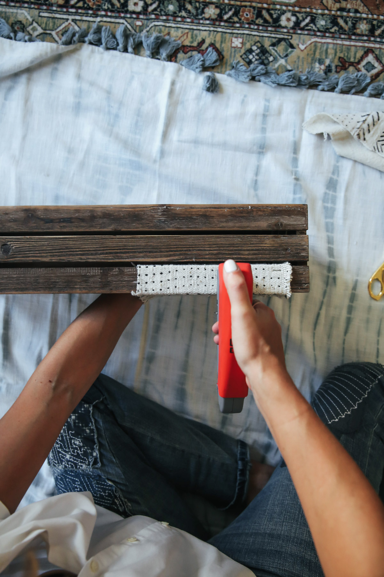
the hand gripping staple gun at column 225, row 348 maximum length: 180 millimeters.
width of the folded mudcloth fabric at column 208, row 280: 38 millimeters.
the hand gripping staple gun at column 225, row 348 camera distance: 530 millimeters.
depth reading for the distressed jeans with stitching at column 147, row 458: 684 millimeters.
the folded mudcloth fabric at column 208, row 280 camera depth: 589 millimeters.
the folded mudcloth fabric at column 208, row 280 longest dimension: 202 millimeters.
